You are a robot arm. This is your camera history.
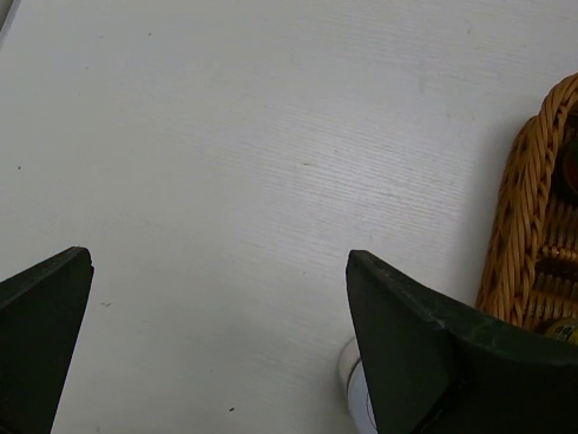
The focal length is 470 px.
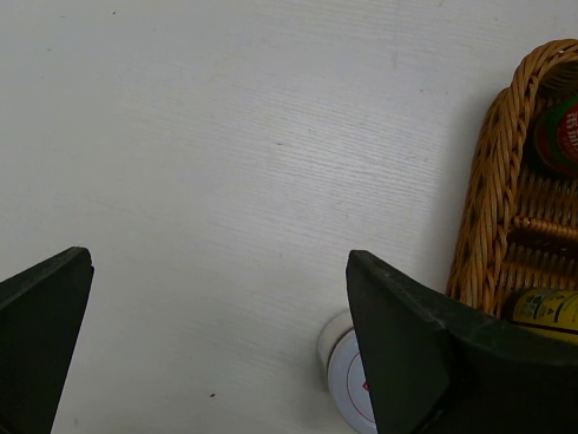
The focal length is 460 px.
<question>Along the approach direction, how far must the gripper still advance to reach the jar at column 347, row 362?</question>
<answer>1.0 cm</answer>
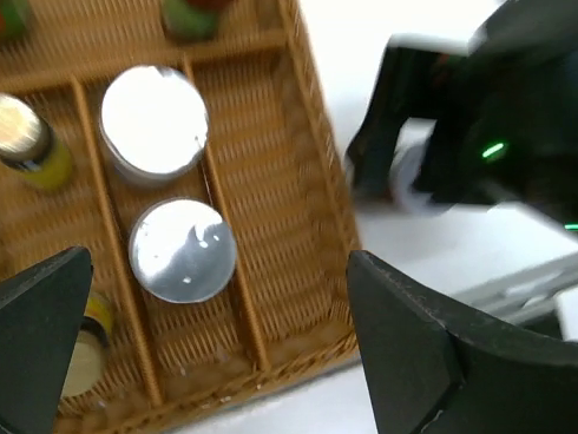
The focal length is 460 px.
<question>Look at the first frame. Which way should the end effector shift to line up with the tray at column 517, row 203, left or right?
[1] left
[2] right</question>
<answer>[2] right</answer>
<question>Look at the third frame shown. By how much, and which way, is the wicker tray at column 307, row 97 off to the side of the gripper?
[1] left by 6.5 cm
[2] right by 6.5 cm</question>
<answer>[2] right by 6.5 cm</answer>
